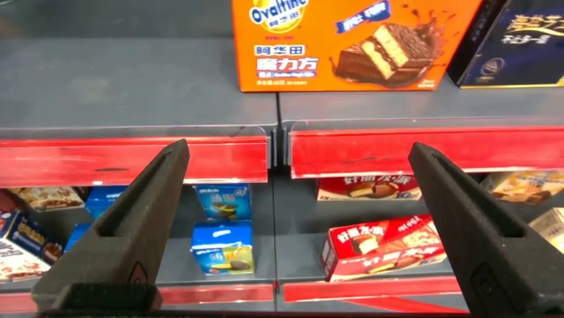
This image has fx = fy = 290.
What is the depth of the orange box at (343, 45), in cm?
22.8
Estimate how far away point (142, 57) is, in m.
0.292
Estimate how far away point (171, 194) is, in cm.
10.2
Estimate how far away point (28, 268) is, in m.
0.507
